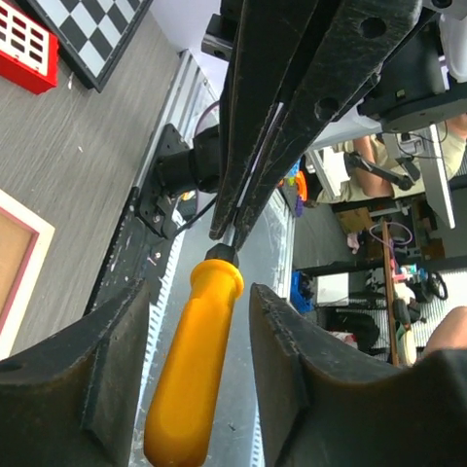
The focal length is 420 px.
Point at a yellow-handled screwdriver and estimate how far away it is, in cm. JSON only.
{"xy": [182, 408], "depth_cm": 10.0}
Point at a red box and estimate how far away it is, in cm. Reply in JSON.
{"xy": [2, 41], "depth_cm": 41.4}
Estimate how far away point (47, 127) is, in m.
0.488
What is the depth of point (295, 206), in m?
1.228
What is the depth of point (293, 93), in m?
0.150
